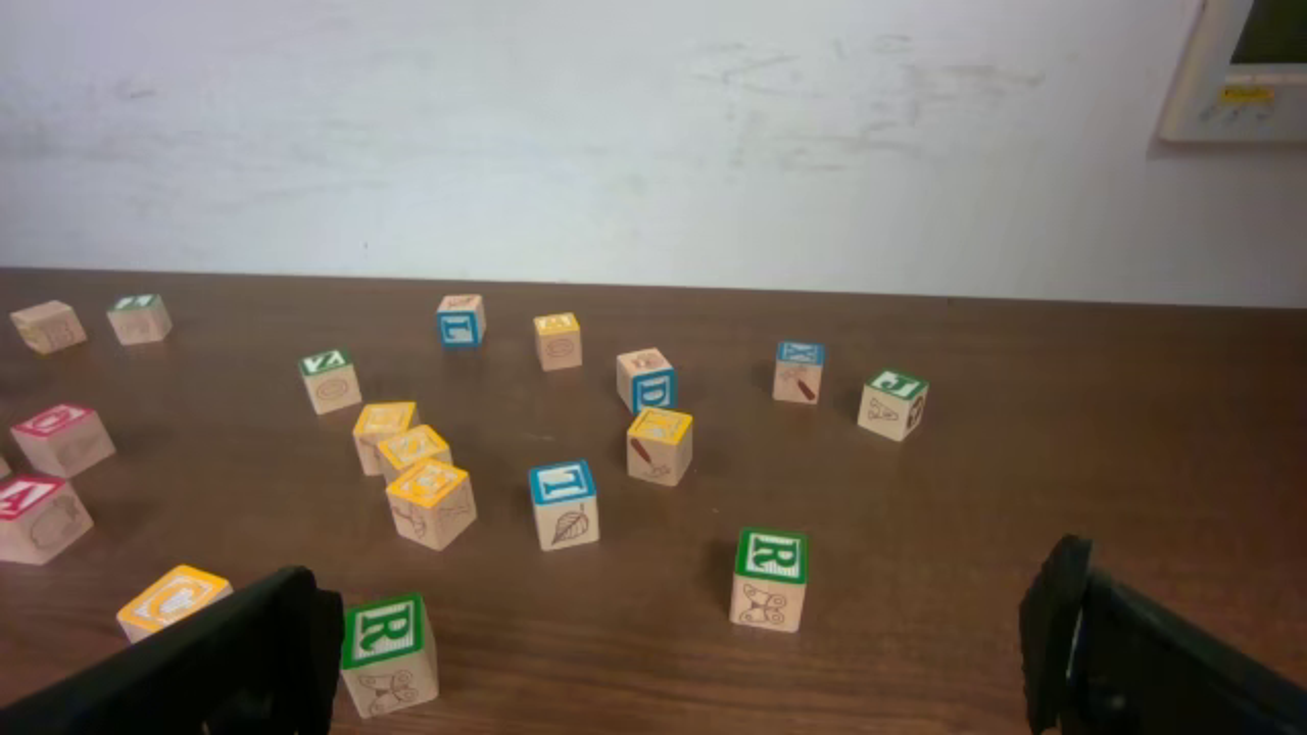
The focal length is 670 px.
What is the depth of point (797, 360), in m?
0.446
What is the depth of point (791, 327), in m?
0.554
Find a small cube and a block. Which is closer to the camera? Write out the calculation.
Small cube: pixel (891, 409), depth ≈ 41.3 cm
Block: pixel (768, 591), depth ≈ 28.2 cm
Depths: 28.2 < 41.3
Closer to the camera: block
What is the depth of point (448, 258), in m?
0.638
